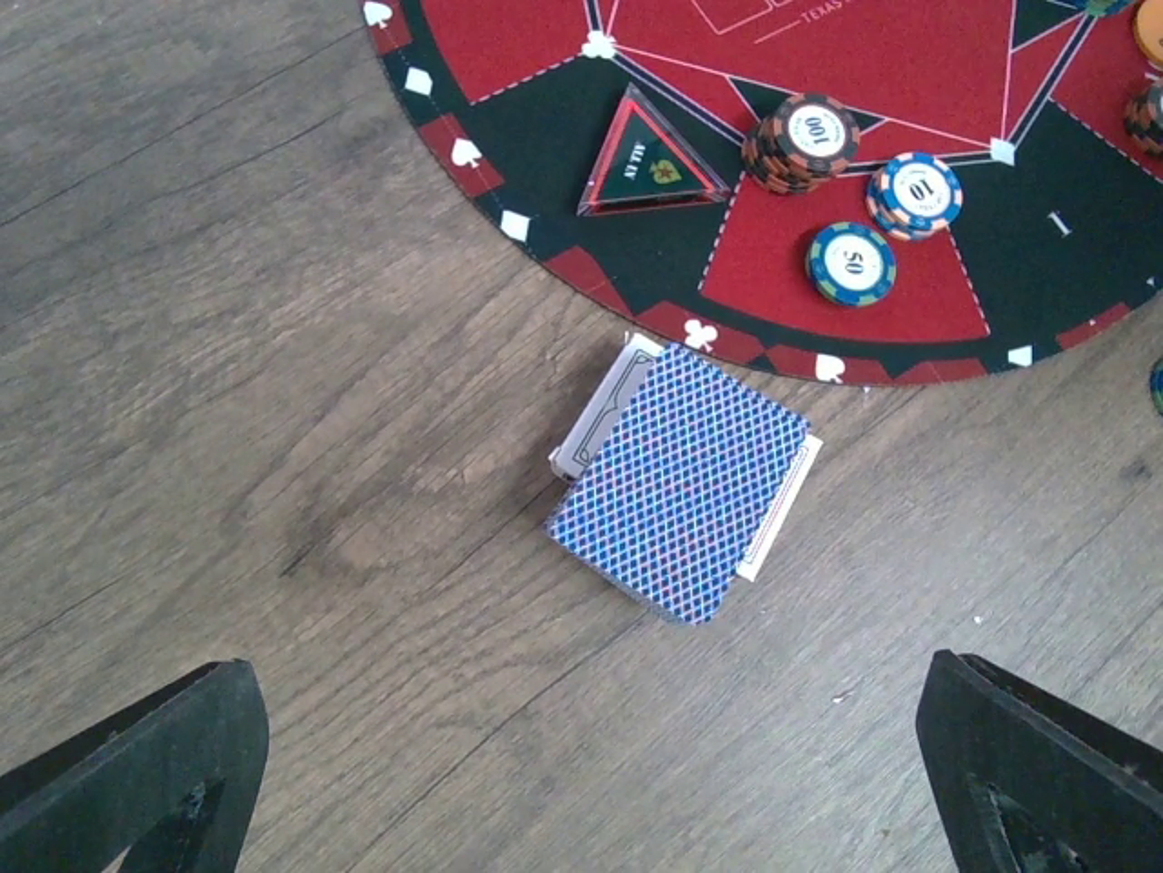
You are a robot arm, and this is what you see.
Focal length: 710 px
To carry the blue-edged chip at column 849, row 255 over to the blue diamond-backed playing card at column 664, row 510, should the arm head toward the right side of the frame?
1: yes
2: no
2
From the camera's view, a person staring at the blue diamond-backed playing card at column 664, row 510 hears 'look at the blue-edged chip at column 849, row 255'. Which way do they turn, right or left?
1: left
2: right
2
